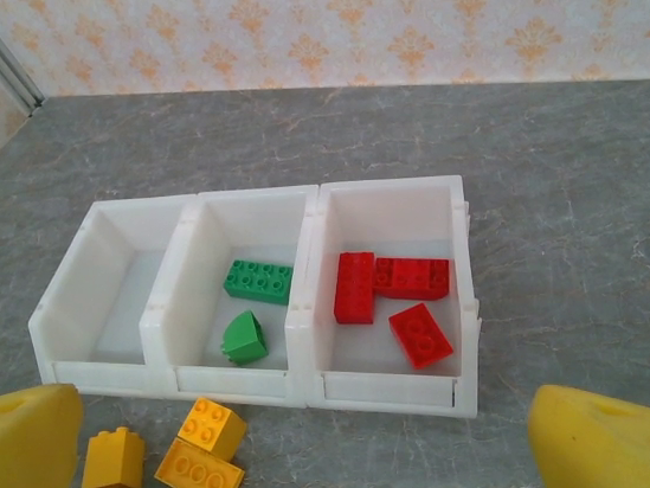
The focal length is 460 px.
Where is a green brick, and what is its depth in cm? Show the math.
Location: (251, 281)
Endpoints: (255, 300), (260, 263)
Span in the image = √((260 - 255)² + (300 - 263)²) = 37 px
Physical span ≈ 3.6 cm
Distance = focal length · physical span / span in the image = 460 · 3.6 / 37 = 44.8 cm
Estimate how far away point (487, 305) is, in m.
0.389
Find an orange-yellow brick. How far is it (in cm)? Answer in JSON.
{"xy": [210, 480], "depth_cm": 34.3}
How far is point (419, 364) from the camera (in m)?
0.352
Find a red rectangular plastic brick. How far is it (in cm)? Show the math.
Location: (417, 332)
Endpoints: (405, 310), (435, 362)
Span in the image = √((435 - 405)² + (362 - 310)²) = 60 px
Physical span ≈ 4.6 cm
Distance = focal length · physical span / span in the image = 460 · 4.6 / 60 = 35.3 cm
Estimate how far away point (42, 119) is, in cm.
79.1
